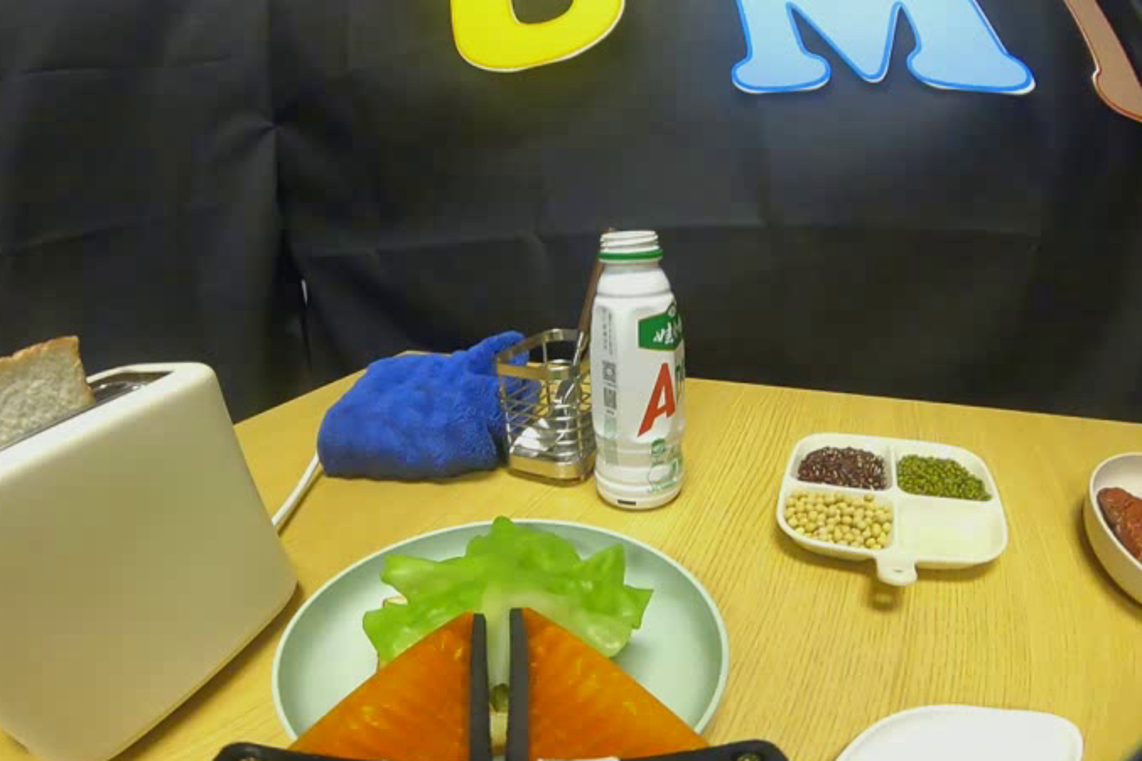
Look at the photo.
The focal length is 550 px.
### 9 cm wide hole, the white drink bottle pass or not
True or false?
true

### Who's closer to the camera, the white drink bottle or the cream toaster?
Should be the cream toaster.

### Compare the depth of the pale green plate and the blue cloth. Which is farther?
The blue cloth is further away.

